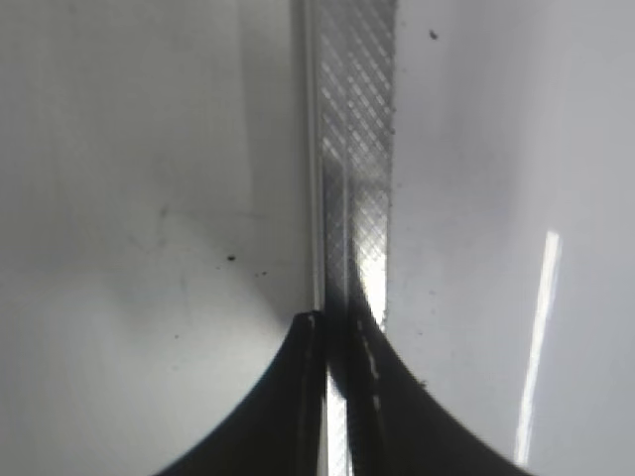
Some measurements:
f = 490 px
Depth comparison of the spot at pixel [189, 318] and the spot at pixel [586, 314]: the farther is the spot at pixel [586, 314].
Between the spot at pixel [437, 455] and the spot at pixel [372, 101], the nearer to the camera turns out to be the spot at pixel [437, 455].
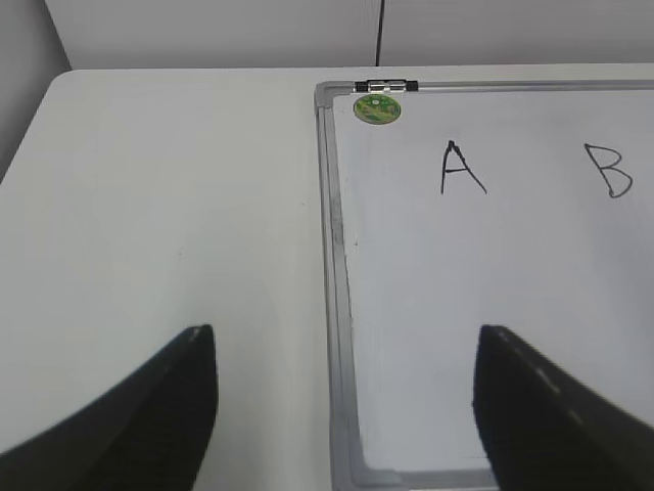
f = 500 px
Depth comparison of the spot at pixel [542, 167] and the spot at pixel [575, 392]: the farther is the spot at pixel [542, 167].
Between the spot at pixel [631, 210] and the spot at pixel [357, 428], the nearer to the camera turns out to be the spot at pixel [357, 428].
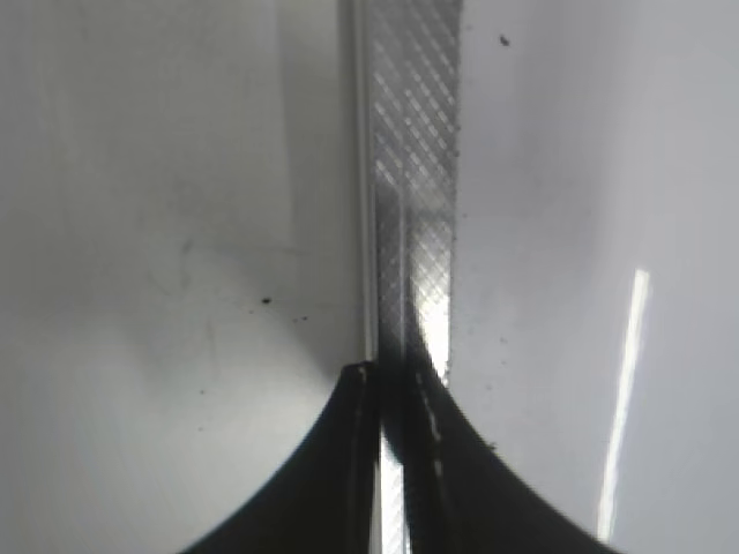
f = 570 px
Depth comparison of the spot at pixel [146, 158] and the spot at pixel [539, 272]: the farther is the spot at pixel [539, 272].
